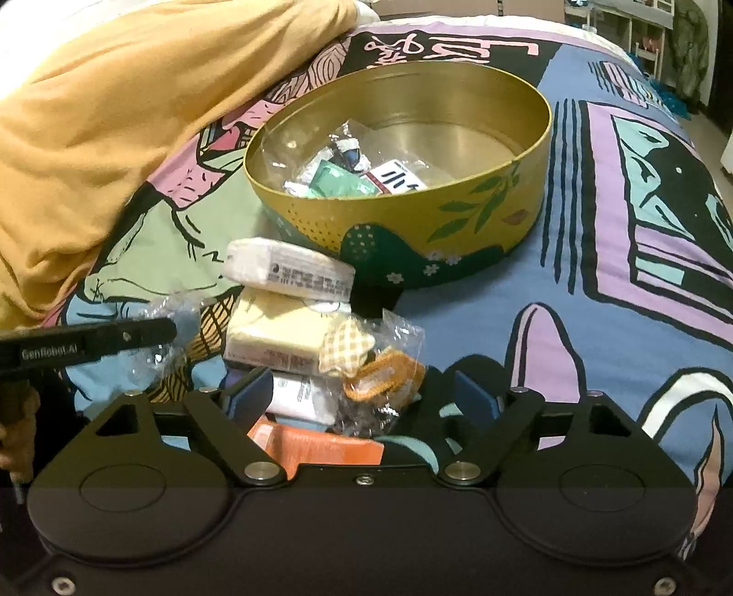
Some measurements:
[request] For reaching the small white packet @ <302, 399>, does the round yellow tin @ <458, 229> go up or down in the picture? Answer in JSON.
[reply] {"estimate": "down"}
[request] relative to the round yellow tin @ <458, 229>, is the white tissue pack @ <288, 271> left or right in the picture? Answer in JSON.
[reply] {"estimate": "left"}
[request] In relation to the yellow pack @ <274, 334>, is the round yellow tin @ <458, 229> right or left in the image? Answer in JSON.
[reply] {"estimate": "right"}
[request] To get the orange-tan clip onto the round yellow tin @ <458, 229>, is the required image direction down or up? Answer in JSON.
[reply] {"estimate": "up"}
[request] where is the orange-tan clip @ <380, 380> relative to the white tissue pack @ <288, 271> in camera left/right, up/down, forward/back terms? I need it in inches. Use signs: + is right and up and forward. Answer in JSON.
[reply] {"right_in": 2.0, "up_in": -2.2, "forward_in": -0.9}
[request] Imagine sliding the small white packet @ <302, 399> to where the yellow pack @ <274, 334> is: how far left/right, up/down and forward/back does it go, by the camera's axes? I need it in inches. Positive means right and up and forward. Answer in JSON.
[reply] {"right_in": -0.5, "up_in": 1.6, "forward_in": -0.2}
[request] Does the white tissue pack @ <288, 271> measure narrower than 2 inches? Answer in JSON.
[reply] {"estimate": true}
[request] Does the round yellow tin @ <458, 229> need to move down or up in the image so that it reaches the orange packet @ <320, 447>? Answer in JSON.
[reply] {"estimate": "down"}
